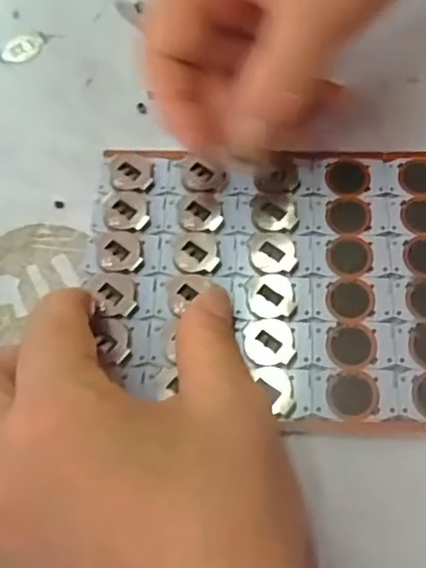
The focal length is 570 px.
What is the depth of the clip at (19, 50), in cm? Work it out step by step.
Edge pixels: (0, 58), (44, 38)
Physical size ≈ 2.3 cm
Size in the image = sqrt((44 - 0)^2 + (58 - 38)^2) = 48 px
Distance = focal length * physical size / size in the image = 570 * 2.3 / 48 = 27.3 cm
